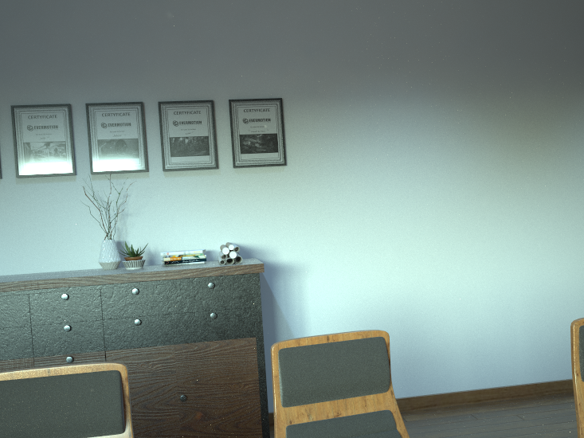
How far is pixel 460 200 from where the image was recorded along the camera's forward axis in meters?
5.30

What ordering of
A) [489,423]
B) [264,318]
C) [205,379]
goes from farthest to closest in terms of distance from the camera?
[264,318]
[489,423]
[205,379]

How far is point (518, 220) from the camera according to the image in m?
5.36

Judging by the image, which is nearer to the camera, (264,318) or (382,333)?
(382,333)

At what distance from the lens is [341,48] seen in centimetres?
519

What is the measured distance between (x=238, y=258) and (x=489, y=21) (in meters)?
2.62

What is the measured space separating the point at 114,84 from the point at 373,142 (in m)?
1.87

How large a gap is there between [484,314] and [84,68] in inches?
134

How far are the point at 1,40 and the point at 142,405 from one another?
262cm

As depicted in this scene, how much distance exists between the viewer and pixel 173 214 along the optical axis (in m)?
5.04

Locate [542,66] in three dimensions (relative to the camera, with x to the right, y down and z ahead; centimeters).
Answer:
(194, -118, 539)

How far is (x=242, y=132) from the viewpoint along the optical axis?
5.08 meters

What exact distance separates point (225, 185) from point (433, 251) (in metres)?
1.62

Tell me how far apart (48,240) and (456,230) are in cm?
293

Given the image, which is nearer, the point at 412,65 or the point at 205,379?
the point at 205,379

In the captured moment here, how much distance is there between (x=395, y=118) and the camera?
206 inches

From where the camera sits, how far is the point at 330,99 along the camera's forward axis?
5185 mm

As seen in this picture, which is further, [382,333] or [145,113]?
[145,113]

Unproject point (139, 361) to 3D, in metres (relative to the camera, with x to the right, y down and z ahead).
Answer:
(-0.91, 0.86, 4.29)

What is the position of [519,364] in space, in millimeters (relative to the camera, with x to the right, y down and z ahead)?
(1769, 1129, 5353)

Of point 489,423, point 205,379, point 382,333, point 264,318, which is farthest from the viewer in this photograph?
point 264,318

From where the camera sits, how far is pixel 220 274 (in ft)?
14.2

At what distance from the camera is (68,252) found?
4.96m
